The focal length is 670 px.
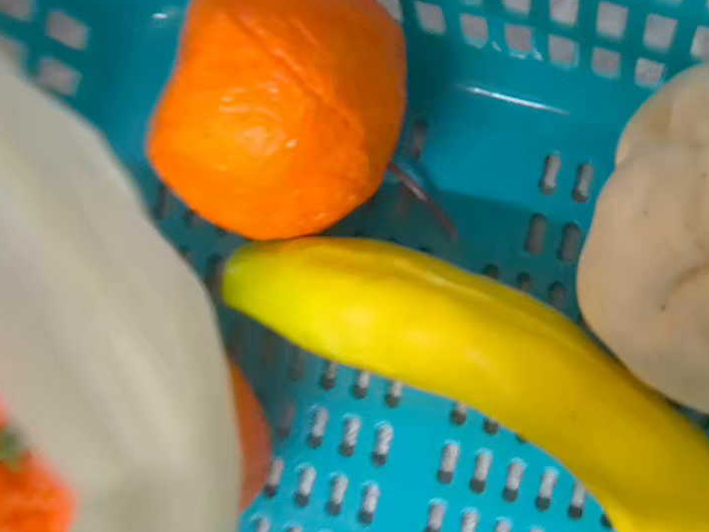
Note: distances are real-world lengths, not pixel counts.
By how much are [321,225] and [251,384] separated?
51mm

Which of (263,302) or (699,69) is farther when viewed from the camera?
(263,302)

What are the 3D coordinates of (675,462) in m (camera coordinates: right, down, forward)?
(0.067, 0.039, 0.127)

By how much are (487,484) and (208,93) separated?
10.6 cm

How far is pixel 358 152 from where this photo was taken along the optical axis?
153 mm

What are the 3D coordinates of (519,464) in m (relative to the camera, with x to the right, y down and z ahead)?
(0.043, 0.050, 0.170)

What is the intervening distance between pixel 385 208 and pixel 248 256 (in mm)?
36

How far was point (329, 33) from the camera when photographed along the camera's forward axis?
0.15 metres

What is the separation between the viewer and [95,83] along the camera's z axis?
0.667 ft

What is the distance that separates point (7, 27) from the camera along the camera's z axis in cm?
18.7

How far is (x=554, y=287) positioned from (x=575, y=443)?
0.05 metres

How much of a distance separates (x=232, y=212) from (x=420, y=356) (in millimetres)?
49

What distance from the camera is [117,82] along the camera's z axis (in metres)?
0.21

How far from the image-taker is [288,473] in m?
0.19

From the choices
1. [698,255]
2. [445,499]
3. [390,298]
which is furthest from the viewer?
[445,499]

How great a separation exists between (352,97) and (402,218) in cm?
4.2

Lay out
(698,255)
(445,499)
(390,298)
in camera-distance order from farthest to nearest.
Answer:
1. (445,499)
2. (390,298)
3. (698,255)

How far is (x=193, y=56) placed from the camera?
5.90 inches

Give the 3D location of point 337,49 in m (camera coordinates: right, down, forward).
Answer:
(-0.001, -0.040, 0.148)

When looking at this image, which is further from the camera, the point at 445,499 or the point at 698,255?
the point at 445,499

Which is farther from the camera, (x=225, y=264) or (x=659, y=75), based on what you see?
(x=225, y=264)

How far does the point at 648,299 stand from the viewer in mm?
115

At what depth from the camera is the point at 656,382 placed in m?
0.12
